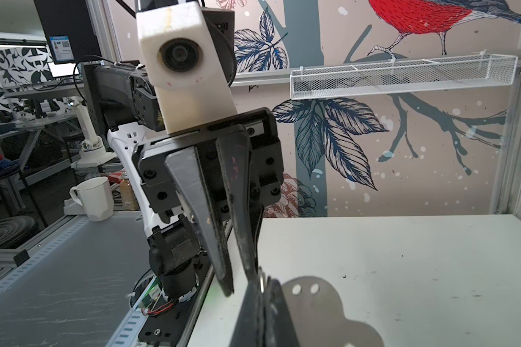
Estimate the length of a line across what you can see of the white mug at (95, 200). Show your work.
Actual size ≈ 12.7 cm
Edge pixels: (85, 180), (104, 218)
Apparent size = √((104 − 85)² + (218 − 180)²) = 42 px
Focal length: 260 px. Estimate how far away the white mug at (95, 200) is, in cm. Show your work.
Distance from the camera = focal length × actual size ÷ apparent size = 260 × 12.7 ÷ 42 = 78.6 cm
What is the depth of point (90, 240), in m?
0.703
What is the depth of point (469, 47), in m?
0.602
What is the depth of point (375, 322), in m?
0.421
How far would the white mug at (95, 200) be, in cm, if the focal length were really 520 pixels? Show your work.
Distance from the camera = focal length × actual size ÷ apparent size = 520 × 12.7 ÷ 42 = 157.2 cm
